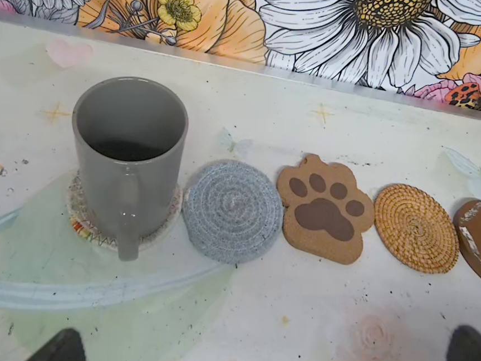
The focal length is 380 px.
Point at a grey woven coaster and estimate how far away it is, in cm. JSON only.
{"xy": [231, 209], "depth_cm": 38.8}
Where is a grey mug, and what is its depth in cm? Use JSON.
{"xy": [131, 118], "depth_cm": 31.9}
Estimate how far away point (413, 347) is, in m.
0.359
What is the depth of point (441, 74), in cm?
61.3
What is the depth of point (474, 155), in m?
0.565
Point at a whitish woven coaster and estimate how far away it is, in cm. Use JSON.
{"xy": [83, 225], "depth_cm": 33.4}
